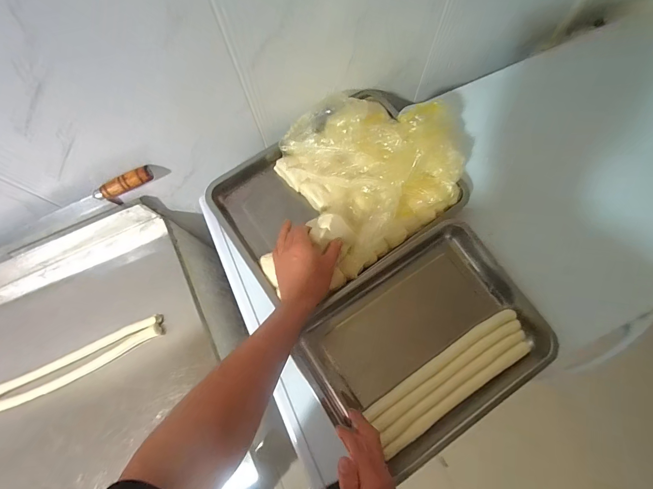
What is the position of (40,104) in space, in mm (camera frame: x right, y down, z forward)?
(-388, -190, 423)

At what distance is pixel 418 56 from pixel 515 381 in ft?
2.139

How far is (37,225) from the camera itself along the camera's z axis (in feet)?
1.945

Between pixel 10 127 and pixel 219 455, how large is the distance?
0.531 meters

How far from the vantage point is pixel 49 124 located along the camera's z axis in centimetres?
45.2

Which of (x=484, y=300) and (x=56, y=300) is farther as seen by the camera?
(x=56, y=300)

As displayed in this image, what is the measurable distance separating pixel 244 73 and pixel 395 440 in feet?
2.148

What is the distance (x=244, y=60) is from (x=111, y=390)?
712mm

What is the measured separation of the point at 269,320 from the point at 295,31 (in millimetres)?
434

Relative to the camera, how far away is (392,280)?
0.599 m

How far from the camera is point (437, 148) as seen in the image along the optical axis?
0.540 meters

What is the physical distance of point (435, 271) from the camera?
1.967 feet

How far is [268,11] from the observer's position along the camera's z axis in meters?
0.439

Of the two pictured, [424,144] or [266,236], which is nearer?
[424,144]

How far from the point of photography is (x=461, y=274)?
589mm

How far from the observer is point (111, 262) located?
743mm

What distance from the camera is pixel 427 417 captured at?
1.724 ft

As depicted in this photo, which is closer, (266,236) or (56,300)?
(266,236)

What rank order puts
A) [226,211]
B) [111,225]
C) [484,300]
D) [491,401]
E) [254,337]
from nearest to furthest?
[254,337] < [491,401] < [484,300] < [226,211] < [111,225]

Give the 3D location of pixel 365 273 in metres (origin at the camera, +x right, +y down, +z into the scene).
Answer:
(0.071, 0.054, 0.571)

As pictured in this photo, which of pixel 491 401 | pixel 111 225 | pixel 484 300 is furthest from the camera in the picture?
pixel 111 225

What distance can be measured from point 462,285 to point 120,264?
76.8cm

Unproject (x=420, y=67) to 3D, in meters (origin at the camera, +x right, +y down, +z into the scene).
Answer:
(0.212, -0.400, 0.706)
